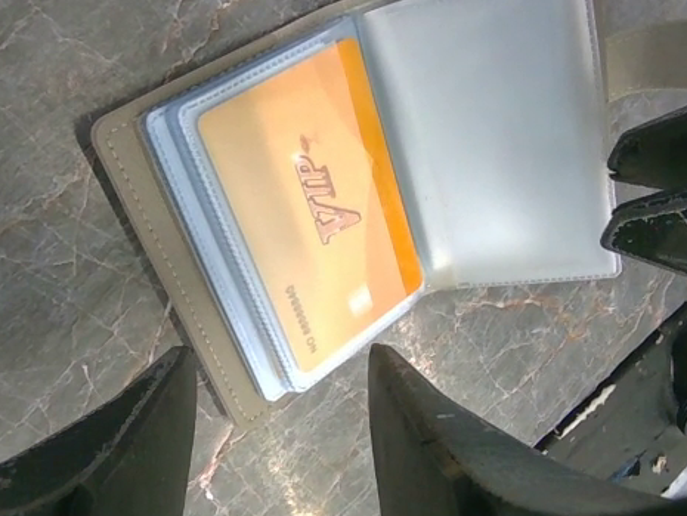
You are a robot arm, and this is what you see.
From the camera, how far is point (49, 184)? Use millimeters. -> That's 150 millimeters.
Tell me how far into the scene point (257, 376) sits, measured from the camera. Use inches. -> Close to 7.5 inches.
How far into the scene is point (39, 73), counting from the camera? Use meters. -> Close to 0.143 meters.
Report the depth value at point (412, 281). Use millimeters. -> Close to 216 millimeters.
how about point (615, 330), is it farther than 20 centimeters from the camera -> Yes
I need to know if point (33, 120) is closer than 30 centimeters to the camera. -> Yes
